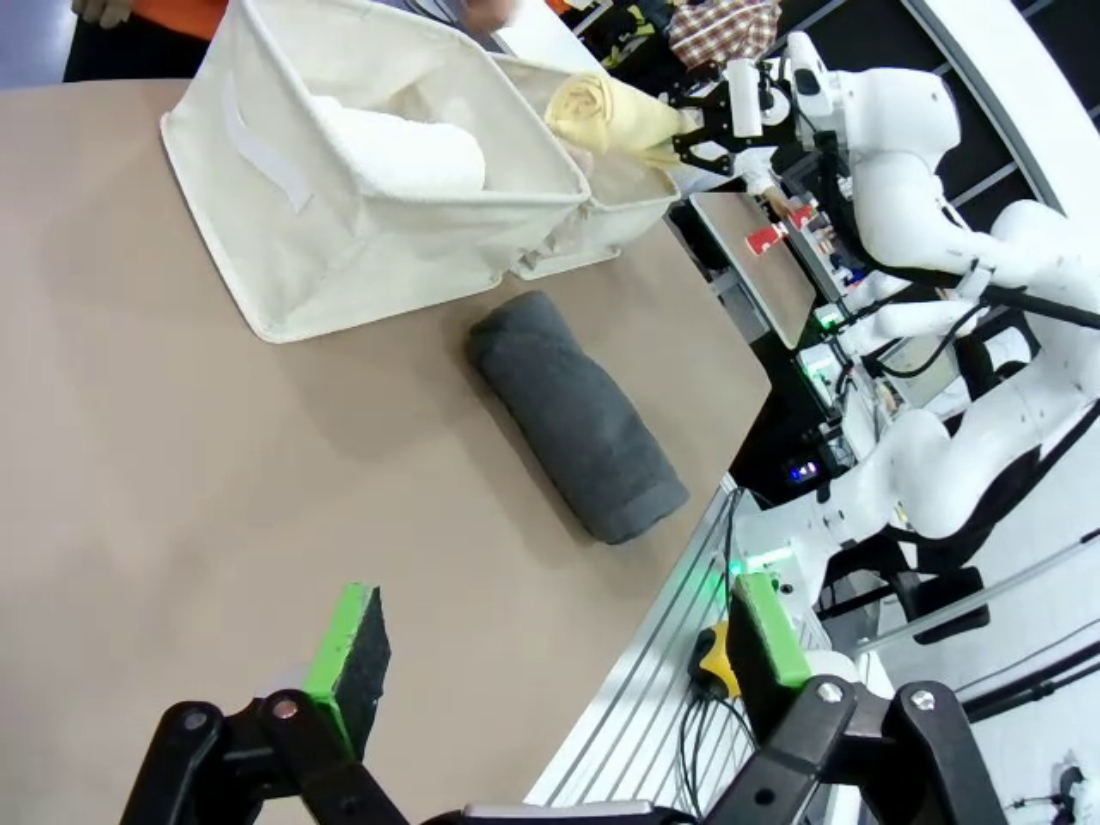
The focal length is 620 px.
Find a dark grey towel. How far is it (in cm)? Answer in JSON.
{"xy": [605, 463], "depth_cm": 46.6}
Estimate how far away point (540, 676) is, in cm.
40.1
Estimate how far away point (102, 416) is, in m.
0.267
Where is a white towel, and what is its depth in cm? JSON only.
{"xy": [406, 158], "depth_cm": 44.1}
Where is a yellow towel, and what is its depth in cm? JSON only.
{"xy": [597, 112], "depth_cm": 58.0}
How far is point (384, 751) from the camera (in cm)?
29.7
